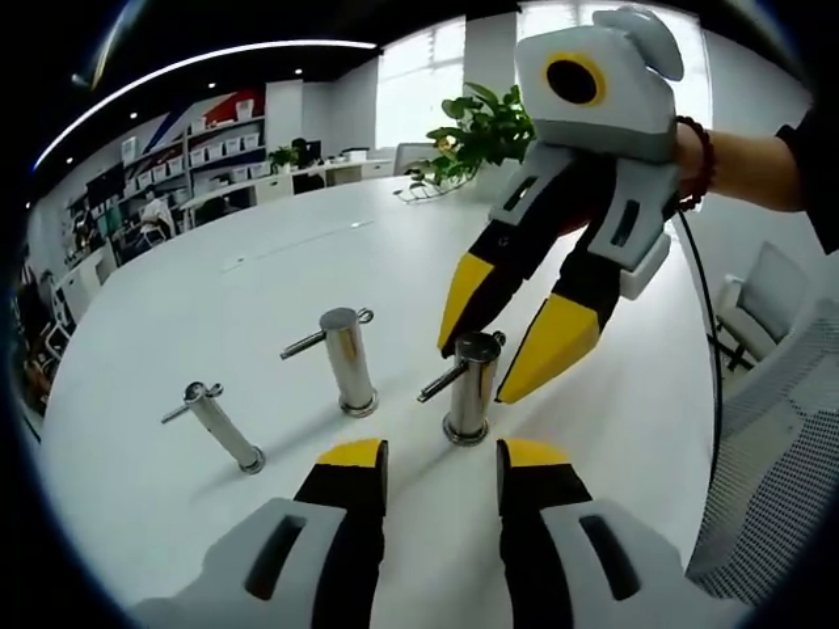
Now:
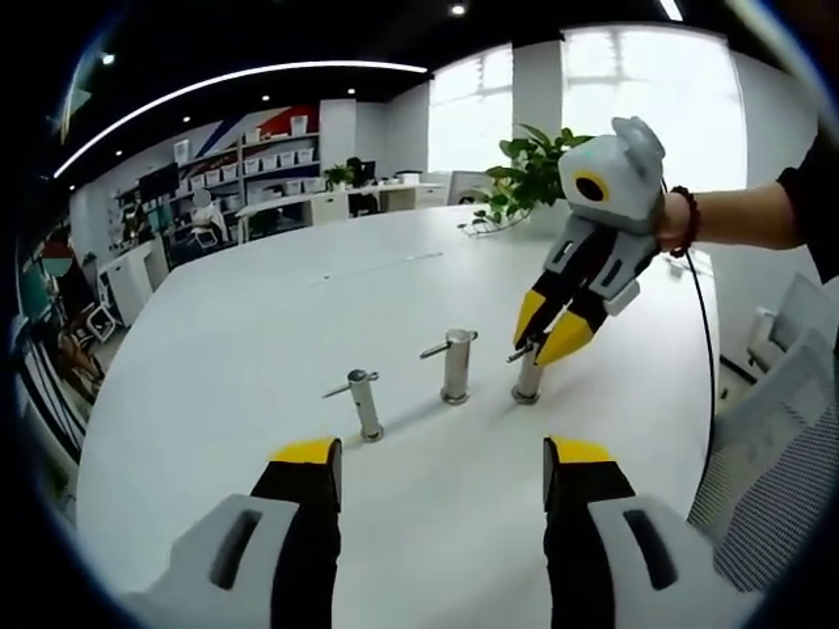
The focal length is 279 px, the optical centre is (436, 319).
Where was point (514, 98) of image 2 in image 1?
[465, 70]
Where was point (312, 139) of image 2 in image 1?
[258, 123]
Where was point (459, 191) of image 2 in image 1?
[404, 164]
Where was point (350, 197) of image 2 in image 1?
[295, 178]
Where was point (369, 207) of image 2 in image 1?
[315, 188]
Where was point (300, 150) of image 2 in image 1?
[246, 135]
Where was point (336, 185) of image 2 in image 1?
[280, 167]
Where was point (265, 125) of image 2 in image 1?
[211, 113]
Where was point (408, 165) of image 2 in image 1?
[355, 143]
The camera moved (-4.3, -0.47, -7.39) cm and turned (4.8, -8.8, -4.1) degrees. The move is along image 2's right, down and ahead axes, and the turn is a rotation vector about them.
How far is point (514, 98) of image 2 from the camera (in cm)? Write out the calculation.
Match in image 1: (465, 70)
Lens distortion: too large to triangulate
Depth: about 220.5 cm
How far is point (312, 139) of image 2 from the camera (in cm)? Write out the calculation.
Match in image 1: (258, 123)
Lens distortion: too large to triangulate
Depth: about 388.4 cm
